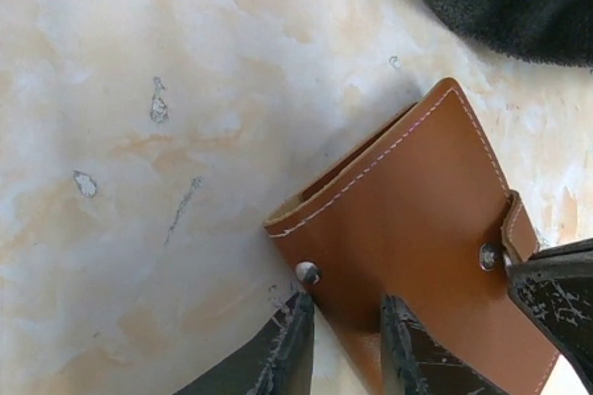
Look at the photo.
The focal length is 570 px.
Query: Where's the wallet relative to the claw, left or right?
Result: Right.
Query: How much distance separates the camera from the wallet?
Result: ~15.6 cm.
